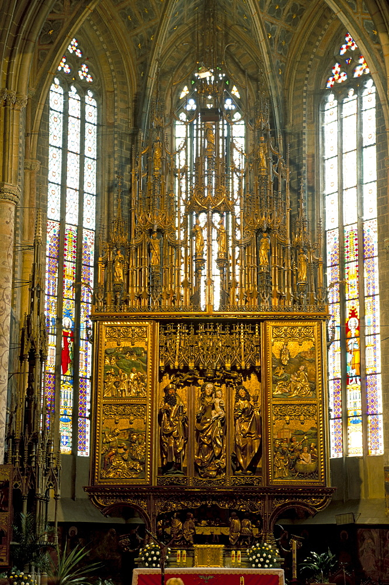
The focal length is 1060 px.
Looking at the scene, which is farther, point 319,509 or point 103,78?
point 103,78

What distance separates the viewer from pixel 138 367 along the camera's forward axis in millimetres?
20906

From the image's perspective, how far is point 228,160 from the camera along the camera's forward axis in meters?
24.9

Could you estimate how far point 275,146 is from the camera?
25.2m

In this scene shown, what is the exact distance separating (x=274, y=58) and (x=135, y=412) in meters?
9.90

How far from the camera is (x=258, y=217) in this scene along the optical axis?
21547 mm

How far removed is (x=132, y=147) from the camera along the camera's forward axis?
2425 centimetres

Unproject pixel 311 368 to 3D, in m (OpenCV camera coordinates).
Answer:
(2.30, 1.49, 20.86)

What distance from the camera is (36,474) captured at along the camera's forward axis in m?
18.1

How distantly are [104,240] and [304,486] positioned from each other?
733cm

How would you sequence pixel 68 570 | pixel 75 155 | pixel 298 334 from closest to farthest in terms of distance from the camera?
pixel 68 570, pixel 298 334, pixel 75 155

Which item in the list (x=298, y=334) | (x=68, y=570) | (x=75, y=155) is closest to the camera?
(x=68, y=570)

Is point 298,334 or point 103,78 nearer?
point 298,334

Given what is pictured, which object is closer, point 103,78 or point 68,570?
point 68,570

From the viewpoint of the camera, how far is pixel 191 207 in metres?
21.6

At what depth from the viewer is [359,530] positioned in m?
21.8

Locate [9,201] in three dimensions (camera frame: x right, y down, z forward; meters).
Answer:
(-3.47, -1.70, 19.78)

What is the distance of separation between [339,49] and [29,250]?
9.13 meters

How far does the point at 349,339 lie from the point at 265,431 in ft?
13.5

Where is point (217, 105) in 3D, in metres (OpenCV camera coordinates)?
(0.49, -3.99, 22.48)

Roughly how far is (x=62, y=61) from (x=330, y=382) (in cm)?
993

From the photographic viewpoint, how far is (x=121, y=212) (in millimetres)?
22406

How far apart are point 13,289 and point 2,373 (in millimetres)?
3255
